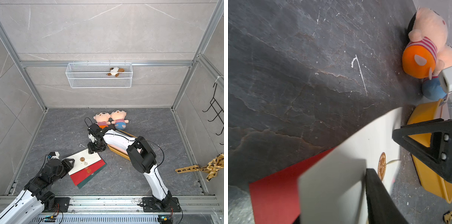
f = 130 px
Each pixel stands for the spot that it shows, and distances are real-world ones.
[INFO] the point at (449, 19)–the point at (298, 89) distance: 612mm.
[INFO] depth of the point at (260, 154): 127mm.
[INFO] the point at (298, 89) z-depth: 150mm.
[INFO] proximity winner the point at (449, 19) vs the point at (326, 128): The point at (326, 128).
